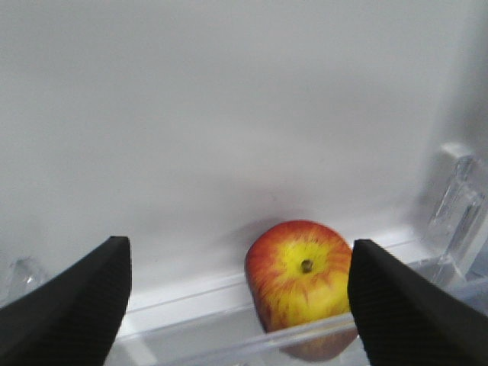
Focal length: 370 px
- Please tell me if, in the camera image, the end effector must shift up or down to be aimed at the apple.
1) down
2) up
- 1) down
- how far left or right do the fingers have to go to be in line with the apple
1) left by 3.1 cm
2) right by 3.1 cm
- 2) right by 3.1 cm
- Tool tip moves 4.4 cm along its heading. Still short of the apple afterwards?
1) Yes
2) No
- 1) Yes
